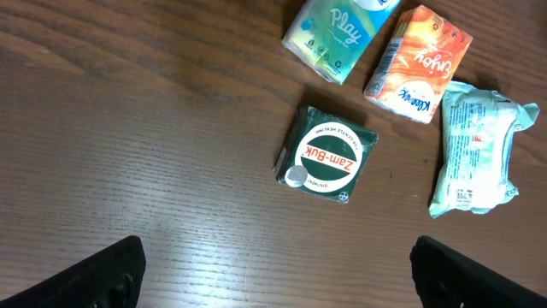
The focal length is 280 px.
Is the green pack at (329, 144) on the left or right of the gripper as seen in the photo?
Right

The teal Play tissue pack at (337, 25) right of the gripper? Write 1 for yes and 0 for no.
1

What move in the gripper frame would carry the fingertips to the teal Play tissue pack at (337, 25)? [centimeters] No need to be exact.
Right by 4 cm, then up by 7 cm, then forward by 13 cm

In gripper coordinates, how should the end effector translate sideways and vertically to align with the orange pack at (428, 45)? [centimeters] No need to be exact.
Right by 11 cm, then up by 6 cm

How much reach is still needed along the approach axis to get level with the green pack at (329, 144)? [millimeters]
117 mm

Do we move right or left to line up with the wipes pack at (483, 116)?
Right

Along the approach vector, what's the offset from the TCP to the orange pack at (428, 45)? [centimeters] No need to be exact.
15 cm

